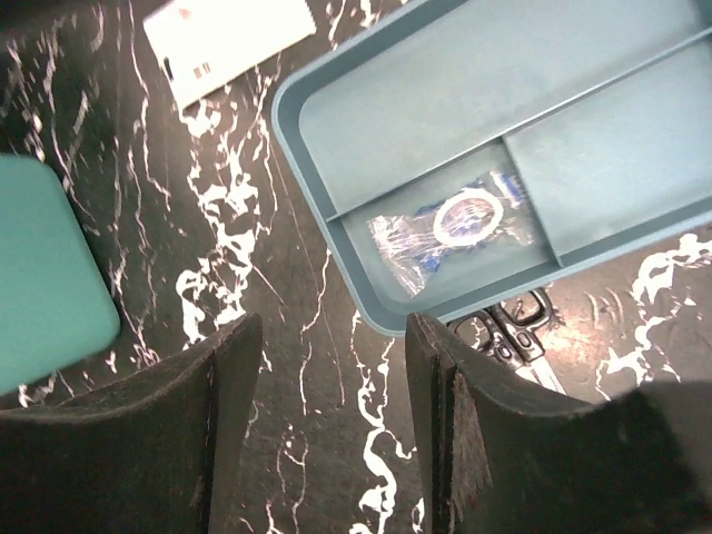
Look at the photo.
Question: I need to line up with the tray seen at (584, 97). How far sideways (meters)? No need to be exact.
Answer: right: 0.13

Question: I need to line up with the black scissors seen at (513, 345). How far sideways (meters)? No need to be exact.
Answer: right: 0.10

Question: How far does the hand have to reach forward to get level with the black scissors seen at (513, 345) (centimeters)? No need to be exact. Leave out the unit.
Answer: 5

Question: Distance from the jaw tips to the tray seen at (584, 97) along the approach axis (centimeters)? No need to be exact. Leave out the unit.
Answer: 13

